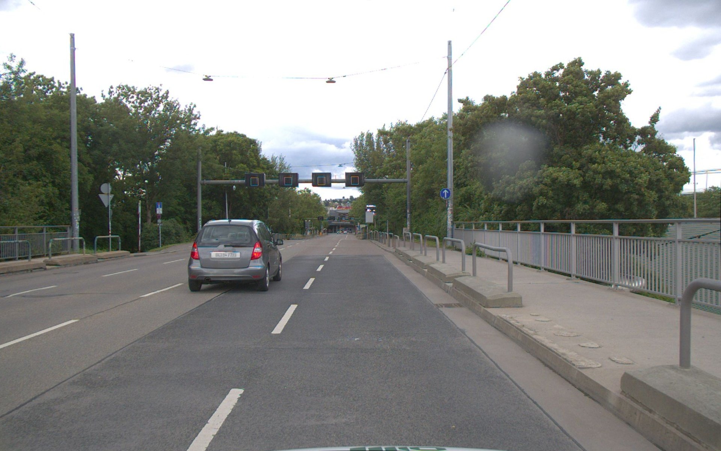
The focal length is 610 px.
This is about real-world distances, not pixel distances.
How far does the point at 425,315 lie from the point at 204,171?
53.7 meters

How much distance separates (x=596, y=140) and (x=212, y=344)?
23417 mm

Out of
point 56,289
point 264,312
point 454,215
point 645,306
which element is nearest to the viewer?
point 645,306

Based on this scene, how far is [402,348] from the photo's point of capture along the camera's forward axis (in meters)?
7.50

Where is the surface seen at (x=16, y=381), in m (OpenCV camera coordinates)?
(-3.34, 1.45, 5.79)

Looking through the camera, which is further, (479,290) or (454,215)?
(454,215)

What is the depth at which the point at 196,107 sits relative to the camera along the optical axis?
5809 cm

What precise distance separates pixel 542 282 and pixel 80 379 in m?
10.1

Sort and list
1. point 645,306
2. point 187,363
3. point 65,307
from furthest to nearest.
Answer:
1. point 65,307
2. point 645,306
3. point 187,363

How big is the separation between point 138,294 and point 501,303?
7946 millimetres

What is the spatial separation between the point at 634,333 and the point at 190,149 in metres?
51.2

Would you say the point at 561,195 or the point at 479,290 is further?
the point at 561,195

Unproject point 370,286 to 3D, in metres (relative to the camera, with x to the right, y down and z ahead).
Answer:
(0.10, 1.50, 14.65)

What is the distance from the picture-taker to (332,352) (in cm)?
712

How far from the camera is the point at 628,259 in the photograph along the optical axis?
11.4 meters

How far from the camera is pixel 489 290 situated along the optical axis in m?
10.4

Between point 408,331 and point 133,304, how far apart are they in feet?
18.6

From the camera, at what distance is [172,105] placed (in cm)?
5756

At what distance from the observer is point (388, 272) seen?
19335 mm

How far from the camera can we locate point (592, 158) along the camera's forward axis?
22.8m

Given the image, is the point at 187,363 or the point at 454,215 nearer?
the point at 187,363

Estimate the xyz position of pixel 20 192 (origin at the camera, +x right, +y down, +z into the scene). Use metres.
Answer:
(-19.02, -1.53, 33.30)

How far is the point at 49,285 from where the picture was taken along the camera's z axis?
16158 mm
